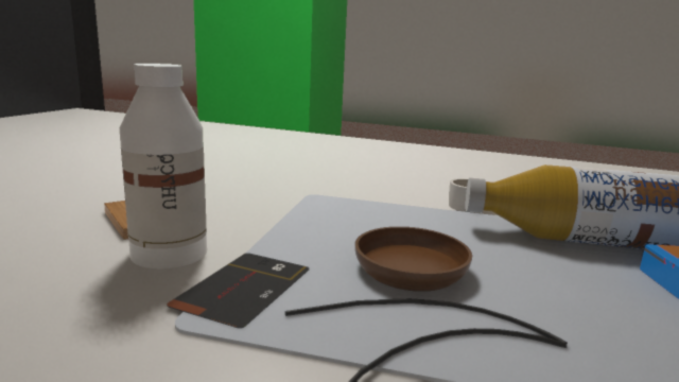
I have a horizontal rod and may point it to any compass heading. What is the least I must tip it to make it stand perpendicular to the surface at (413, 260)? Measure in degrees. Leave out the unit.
90
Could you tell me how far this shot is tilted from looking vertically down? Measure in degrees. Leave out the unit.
73
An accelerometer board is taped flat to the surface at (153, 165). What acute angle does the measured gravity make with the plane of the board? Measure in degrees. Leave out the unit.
0
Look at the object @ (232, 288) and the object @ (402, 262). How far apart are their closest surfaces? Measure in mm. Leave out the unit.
34
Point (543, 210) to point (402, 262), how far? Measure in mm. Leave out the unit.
130
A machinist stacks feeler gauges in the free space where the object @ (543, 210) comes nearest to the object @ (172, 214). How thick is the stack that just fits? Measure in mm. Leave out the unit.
216
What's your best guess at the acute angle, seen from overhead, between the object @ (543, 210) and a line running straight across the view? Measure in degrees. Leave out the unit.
10
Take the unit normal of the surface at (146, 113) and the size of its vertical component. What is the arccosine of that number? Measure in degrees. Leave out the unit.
62
